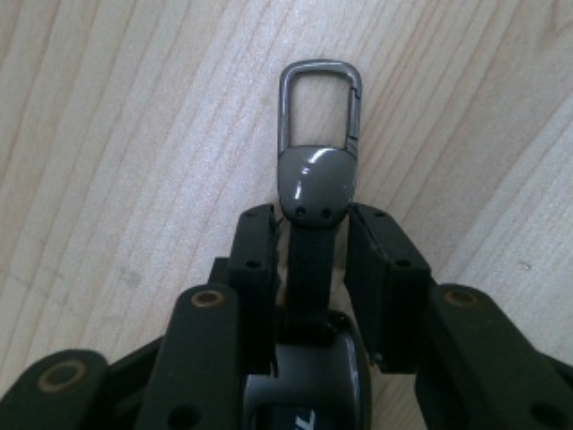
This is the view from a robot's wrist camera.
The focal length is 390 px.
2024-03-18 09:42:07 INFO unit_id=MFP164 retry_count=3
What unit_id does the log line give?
MFP164
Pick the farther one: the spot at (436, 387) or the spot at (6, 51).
The spot at (6, 51)
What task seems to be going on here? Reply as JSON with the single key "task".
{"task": "gripping or reaching for a key fob on a wooden surface"}
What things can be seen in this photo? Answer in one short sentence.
A black gripper, a dark key fob with a strap and a metal clip, and a pale wooden surface are in view.
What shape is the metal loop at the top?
A rounded rectangle
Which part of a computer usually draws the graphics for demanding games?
The graphics card (GPU)
